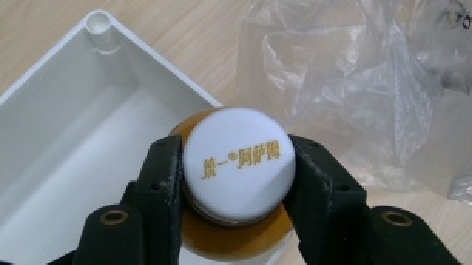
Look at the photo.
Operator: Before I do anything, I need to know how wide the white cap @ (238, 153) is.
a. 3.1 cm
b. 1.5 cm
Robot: a
